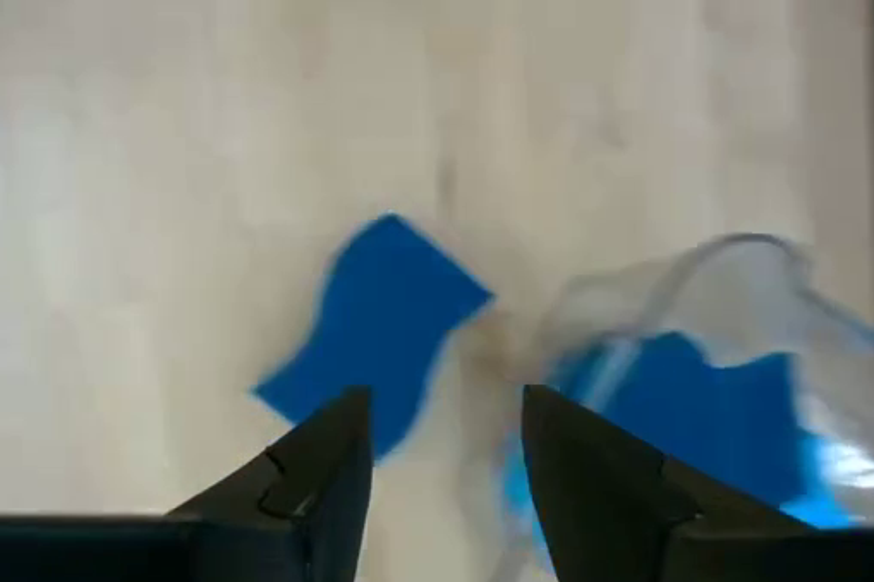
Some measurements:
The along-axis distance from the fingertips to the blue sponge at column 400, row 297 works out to 0.151 meters.
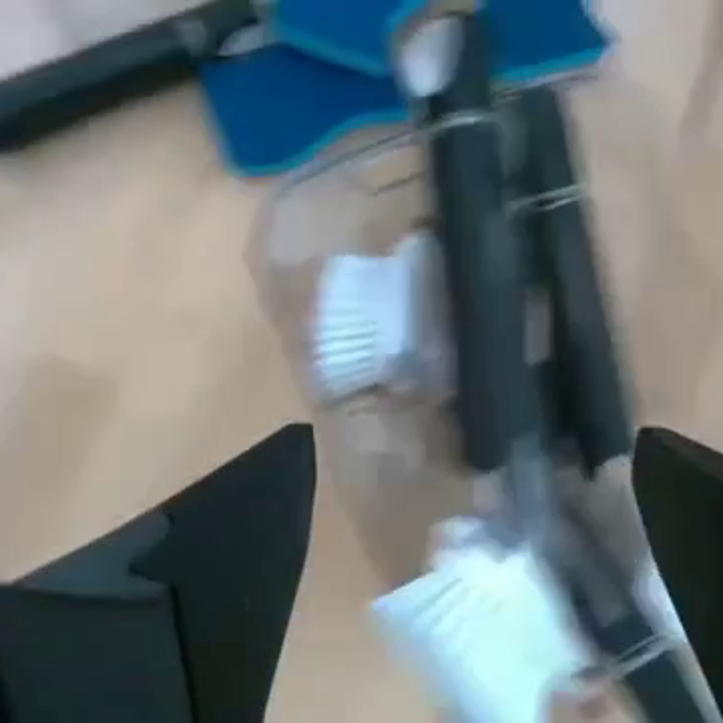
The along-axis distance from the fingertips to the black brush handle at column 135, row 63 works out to 0.270 meters.
